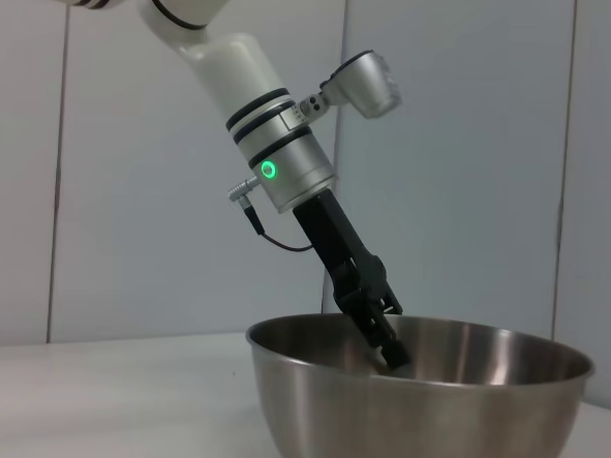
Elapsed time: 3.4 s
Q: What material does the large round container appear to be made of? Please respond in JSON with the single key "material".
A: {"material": "metal"}
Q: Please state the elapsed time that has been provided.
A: 3.4 seconds
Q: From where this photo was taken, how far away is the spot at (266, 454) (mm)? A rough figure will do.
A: ~446 millimetres
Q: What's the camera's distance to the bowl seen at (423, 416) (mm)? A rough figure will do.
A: ~302 millimetres
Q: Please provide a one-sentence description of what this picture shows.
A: A silvery-white robotic arm with a black gripper and a glowing green ring light reaches down into a shiny metal bowl on a white surface, with pale panelled walls behind it.
